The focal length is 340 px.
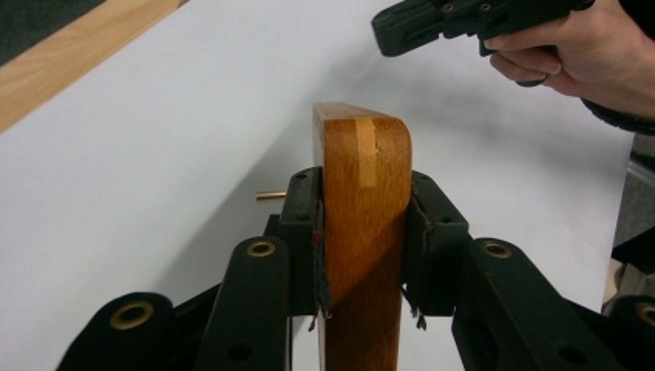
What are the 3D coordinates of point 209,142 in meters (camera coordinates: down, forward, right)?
(-0.038, 0.299, -0.106)

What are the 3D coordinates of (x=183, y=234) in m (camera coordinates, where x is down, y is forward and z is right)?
(0.038, 0.260, -0.113)

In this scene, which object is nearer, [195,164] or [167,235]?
[167,235]

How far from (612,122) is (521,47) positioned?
5.19 inches

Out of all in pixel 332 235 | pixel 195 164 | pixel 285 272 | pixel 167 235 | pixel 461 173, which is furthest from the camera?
pixel 461 173

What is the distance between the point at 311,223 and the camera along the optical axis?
0.252 ft

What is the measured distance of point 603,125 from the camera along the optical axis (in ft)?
1.234

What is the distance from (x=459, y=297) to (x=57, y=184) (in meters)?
0.310

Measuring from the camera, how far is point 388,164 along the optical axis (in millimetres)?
83

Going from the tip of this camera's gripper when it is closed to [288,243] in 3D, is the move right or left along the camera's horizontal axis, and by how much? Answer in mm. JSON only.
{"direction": "left", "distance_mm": 19}

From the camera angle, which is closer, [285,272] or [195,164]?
[285,272]

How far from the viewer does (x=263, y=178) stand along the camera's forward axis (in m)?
0.291

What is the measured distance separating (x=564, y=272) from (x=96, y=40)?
51.6cm

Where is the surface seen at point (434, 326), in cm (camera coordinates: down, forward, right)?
(10.7, 25.5, 8.2)

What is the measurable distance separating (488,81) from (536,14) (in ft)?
0.640

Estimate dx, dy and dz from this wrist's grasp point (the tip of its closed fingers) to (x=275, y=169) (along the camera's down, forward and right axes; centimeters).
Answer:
(-2.2, 18.3, -5.5)

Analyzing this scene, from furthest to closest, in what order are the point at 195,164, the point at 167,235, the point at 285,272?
the point at 195,164, the point at 167,235, the point at 285,272

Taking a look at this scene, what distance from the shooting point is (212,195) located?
278 mm

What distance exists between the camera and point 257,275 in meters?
0.064

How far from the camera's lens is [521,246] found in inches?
11.62

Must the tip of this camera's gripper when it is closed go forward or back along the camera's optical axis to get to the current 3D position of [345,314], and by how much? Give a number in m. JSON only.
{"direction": "back", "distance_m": 0.022}

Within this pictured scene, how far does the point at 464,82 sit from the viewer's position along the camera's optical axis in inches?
14.88

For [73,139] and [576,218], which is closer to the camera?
[73,139]

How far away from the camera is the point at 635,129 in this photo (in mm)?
275

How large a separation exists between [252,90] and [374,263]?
0.927 feet

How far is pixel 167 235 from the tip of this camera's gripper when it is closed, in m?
0.200

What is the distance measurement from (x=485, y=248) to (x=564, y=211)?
0.310 meters
